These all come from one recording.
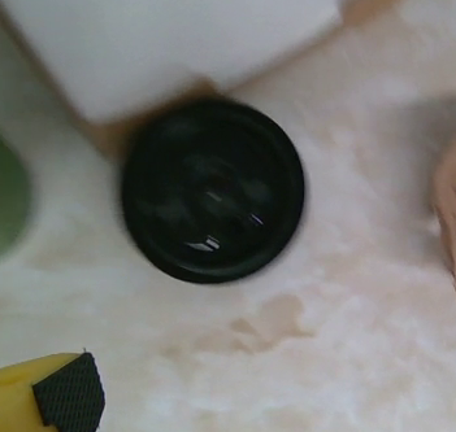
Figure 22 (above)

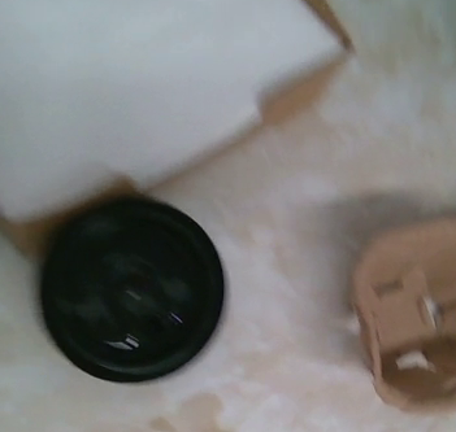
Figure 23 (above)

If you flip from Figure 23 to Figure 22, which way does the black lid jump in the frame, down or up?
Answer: up
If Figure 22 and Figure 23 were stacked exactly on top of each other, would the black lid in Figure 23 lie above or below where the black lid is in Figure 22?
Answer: below
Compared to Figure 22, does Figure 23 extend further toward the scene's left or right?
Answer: right
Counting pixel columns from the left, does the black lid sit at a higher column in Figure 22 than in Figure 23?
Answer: yes
